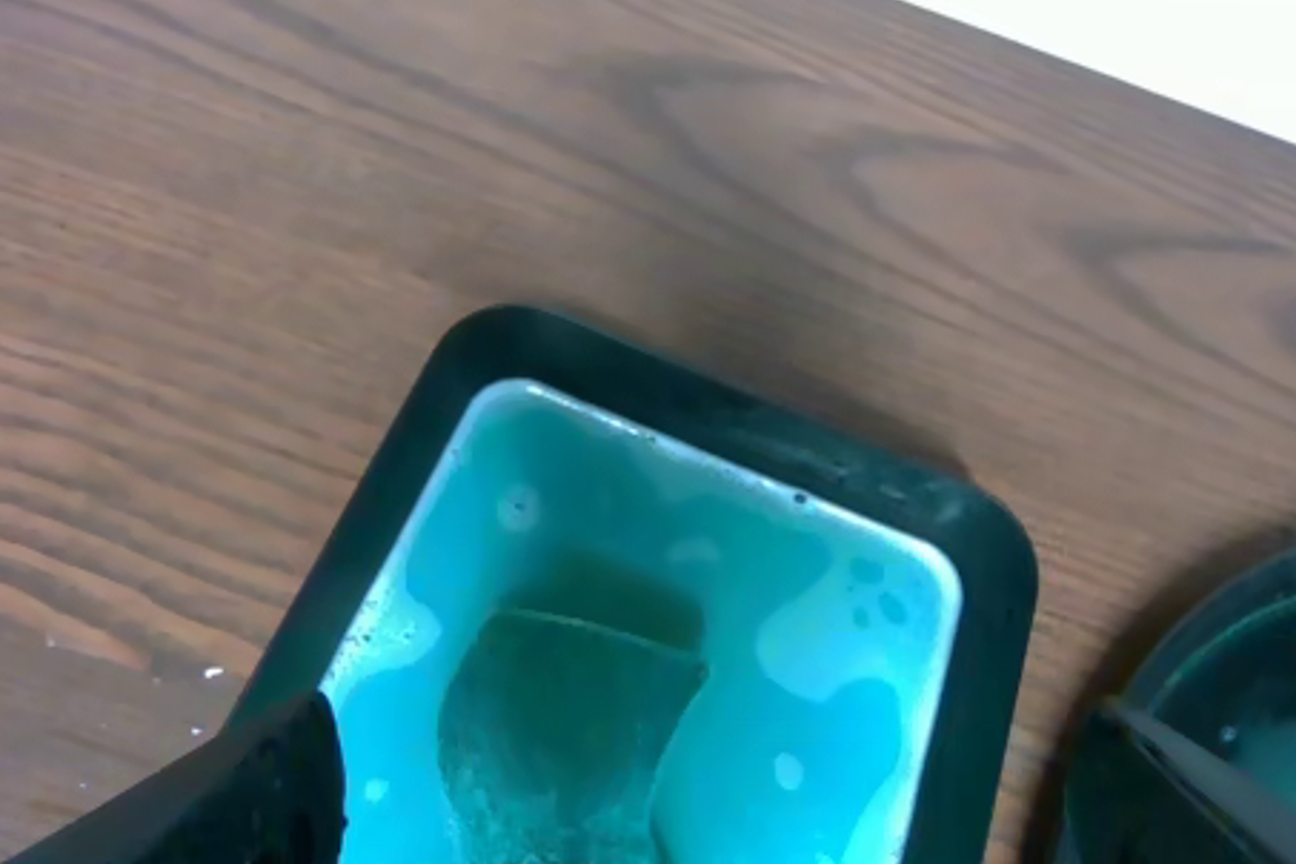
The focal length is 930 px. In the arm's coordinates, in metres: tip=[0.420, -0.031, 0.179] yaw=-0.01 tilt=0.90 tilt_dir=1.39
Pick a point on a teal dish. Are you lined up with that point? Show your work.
Teal dish: at (730, 421)
Going straight down, the gripper lands at: (575, 798)
Offset right in the image ≈ 0.041 m
Offset up in the image ≈ 0.109 m
Image right, in the arm's axes = (cos(yaw), sin(yaw)) = (cos(-0.01), sin(-0.01)) = (1.000, -0.010)
Image up, in the arm's axes = (-sin(yaw), cos(yaw)) = (0.010, 1.000)
Move = offset right × image right + offset up × image up = 0.041 × (1.000, -0.010) + 0.109 × (0.010, 1.000) = (0.042, 0.109) m
New position = tip + move = (0.420, -0.031) + (0.042, 0.109) = (0.462, 0.078) m
Distance to move = √(0.042² + 0.109²) = 0.117 m
Lined up (within 0.02 m)? 0.117 ≥ 0.02, so no
